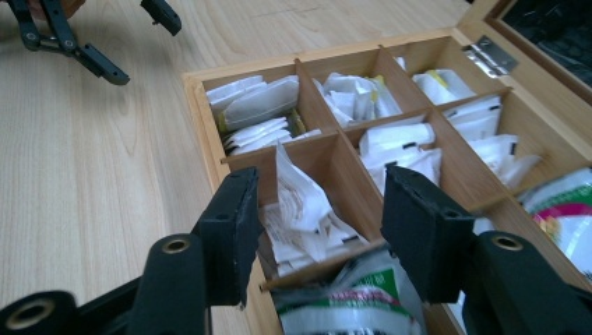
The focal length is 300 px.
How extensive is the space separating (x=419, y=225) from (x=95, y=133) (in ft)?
0.917

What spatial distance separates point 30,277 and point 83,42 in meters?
0.254

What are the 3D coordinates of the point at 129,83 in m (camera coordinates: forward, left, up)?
(0.298, 0.164, 0.083)

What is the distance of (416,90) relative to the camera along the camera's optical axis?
0.689 feet

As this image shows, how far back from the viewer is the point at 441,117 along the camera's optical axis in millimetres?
195

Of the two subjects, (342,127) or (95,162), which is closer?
(342,127)

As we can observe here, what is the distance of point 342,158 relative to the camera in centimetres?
18.4

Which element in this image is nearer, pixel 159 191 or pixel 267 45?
pixel 159 191

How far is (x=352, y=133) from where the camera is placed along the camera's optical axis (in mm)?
185

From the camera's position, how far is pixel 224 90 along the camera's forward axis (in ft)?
0.650

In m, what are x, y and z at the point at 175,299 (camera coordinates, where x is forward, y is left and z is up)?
(0.051, 0.020, -0.022)

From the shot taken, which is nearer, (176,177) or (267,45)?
(176,177)

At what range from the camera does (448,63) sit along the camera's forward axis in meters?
0.259

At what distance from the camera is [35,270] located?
197 millimetres

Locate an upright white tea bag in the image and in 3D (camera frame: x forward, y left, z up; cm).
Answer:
(300, 194), at (16.0, -0.3, -1.4)

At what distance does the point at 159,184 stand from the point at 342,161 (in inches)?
5.75

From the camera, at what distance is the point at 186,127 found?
27.2 cm

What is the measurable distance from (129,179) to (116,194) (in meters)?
0.015
